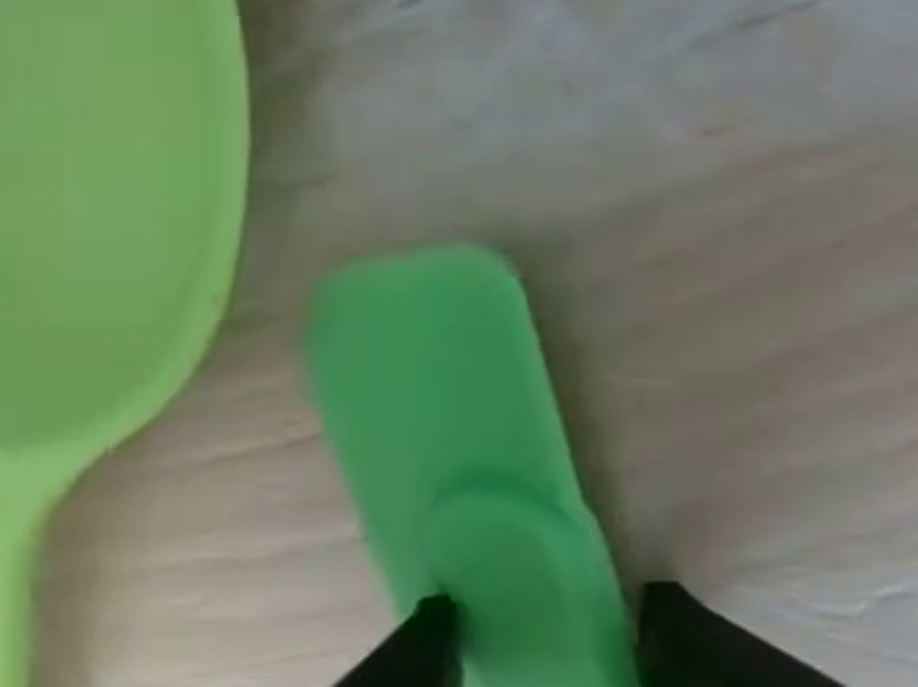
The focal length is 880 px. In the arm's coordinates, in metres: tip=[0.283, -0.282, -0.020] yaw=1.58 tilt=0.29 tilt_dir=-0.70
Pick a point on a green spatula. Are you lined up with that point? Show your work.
Green spatula: pixel (463, 481)
Spot straight below the gripper: (544, 625)
Gap right in the image ≈ -0.009 m
Gap up in the image ≈ 0.024 m
Image right, in the arm's axes = (cos(yaw), sin(yaw)) = (cos(1.58), sin(1.58)) = (-0.009, 1.000)
Image up, in the arm's axes = (-sin(yaw), cos(yaw)) = (-1.000, -0.009)
Move = gap right × image right + gap up × image up = -0.009 × (-0.009, 1.000) + 0.024 × (-1.000, -0.009) = (-0.024, -0.009) m
Goal = tip + move = (0.283, -0.282) + (-0.024, -0.009) = (0.259, -0.291) m
Length of the move = √((-0.024)² + (-0.009)²) = 0.026 m
Lined up (within 0.02 m)? 0.026 ≥ 0.02, so no
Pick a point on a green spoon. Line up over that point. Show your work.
Green spoon: pixel (17, 232)
Spot straight below the gripper: (544, 625)
Gap right in the image ≈ -0.059 m
Gap up in the image ≈ 0.047 m
Image right, in the arm's axes = (cos(yaw), sin(yaw)) = (cos(1.58), sin(1.58)) = (-0.009, 1.000)
Image up, in the arm's axes = (-sin(yaw), cos(yaw)) = (-1.000, -0.009)
Move = gap right × image right + gap up × image up = -0.059 × (-0.009, 1.000) + 0.047 × (-1.000, -0.009) = (-0.046, -0.059) m
Goal = tip + move = (0.283, -0.282) + (-0.046, -0.059) = (0.237, -0.341) m
Length of the move = √((-0.046)² + (-0.059)²) = 0.075 m
Lined up already (within 0.02 m)? 0.075 ≥ 0.02, so no
